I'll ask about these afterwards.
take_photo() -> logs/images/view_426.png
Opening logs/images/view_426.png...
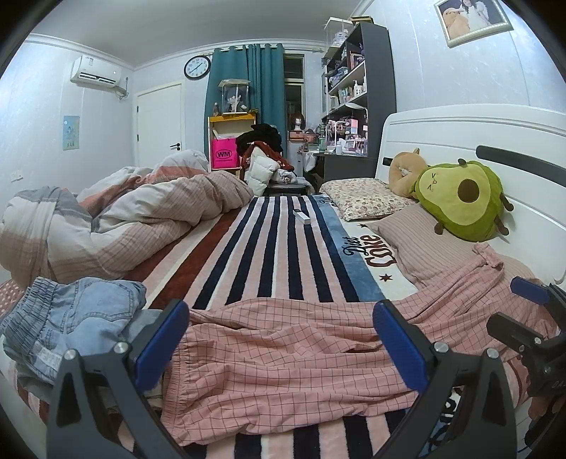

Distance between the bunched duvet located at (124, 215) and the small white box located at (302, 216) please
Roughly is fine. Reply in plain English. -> 727mm or so.
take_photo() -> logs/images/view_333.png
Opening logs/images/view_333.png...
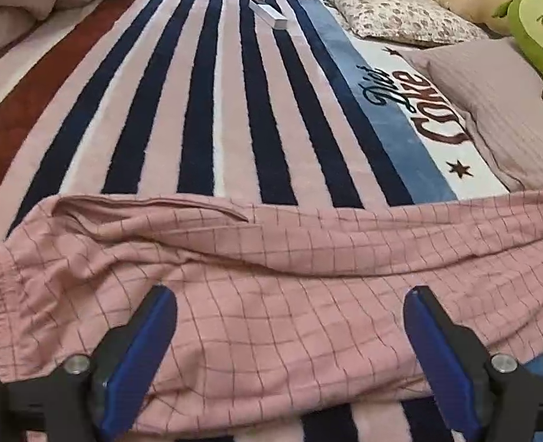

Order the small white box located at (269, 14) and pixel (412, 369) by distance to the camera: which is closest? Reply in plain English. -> Pixel (412, 369), I think.
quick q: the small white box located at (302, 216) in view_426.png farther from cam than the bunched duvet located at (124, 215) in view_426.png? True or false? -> True
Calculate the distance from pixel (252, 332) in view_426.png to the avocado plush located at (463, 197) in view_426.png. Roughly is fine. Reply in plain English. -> Around 726mm.
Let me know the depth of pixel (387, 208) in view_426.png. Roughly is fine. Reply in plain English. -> I'd estimate 915mm.
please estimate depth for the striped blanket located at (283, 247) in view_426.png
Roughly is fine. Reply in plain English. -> Close to 727mm.
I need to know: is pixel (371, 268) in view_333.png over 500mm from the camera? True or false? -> False
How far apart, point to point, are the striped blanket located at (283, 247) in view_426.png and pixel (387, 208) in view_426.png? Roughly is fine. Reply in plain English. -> About 549mm.
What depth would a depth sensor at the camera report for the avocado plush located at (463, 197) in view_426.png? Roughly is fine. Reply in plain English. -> It's about 509mm away.
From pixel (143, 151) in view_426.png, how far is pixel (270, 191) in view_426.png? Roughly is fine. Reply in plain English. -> 2416mm or so.
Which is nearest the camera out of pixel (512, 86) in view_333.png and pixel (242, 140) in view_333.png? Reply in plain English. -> Pixel (242, 140) in view_333.png is in front.
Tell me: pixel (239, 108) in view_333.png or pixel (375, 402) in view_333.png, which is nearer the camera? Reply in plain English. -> pixel (375, 402) in view_333.png
